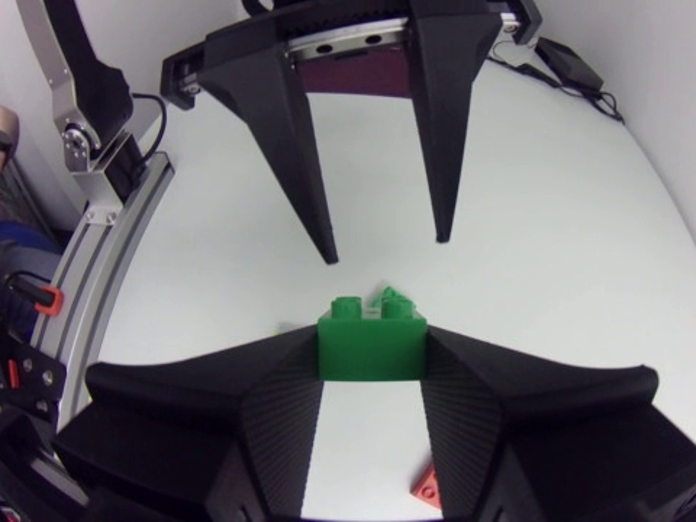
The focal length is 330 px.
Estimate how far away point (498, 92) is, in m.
0.577
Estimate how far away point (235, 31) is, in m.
0.095
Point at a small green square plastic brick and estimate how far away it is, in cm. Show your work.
Location: (371, 338)
Endpoints: (318, 334), (425, 334)
Size in pixels = 425 - 318 = 107 px
True size ~ 3.1 cm
Depth = focal length * true size / size in pixels = 330 * 3.1 / 107 = 9.6 cm
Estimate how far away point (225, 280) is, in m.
0.293
